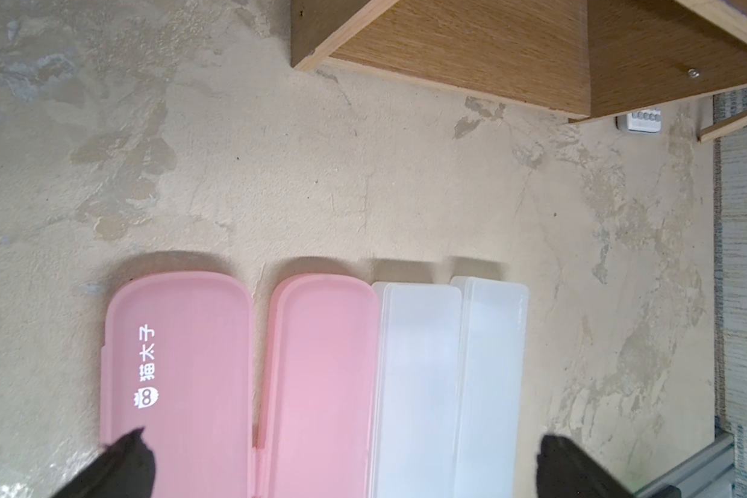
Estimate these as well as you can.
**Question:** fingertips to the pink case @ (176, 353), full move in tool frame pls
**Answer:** Left 9.1 cm, down 6.0 cm, forward 9.7 cm

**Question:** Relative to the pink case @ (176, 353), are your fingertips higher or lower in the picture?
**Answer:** Lower

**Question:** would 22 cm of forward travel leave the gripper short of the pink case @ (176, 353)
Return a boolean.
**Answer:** False

